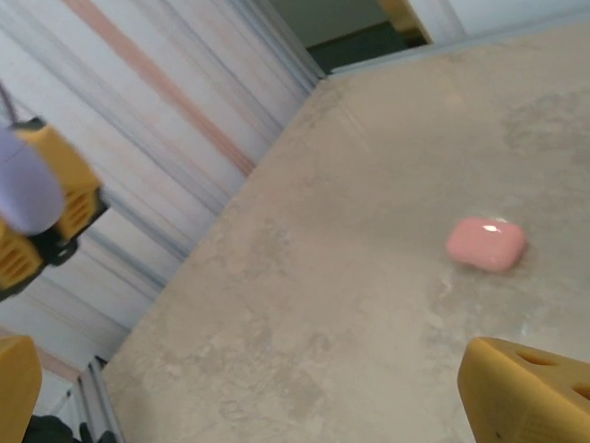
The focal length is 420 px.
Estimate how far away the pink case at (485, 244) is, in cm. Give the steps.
Real size: about 4.7 cm
Edges: (478, 269), (494, 218)
Size in the image = sqrt((494 - 478)^2 + (269 - 218)^2) = 53 px
Depth = focal length * real size / size in the image = 420 * 4.7 / 53 = 37.2 cm
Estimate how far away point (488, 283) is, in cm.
34.9
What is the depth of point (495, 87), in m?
0.495
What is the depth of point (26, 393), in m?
0.090
